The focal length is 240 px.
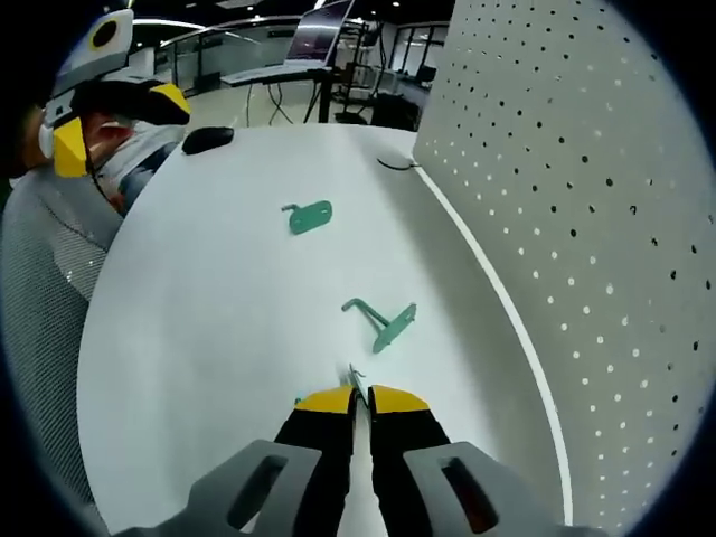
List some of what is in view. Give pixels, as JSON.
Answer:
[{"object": "upright perforated panel", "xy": [582, 201]}]

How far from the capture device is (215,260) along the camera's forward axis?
17.4cm

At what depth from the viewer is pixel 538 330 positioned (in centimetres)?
15.9

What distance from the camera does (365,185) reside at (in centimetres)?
27.5

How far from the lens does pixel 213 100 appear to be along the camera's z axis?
10.851ft

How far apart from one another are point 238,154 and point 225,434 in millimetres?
356

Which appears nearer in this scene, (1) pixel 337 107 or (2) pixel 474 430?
(2) pixel 474 430

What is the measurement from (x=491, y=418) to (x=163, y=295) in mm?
275

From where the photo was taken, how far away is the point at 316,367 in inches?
5.56

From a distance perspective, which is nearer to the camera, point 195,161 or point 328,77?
point 195,161

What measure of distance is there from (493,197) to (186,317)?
28.8 centimetres

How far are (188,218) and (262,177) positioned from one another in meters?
0.10

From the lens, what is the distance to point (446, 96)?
0.22 metres

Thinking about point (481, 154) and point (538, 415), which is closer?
point (538, 415)

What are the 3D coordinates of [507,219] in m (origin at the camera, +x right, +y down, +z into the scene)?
(0.136, -0.054, 0.186)

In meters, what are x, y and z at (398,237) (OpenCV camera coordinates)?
(0.036, -0.038, 0.226)

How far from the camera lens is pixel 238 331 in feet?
0.47

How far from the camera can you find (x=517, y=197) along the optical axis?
16.9 cm
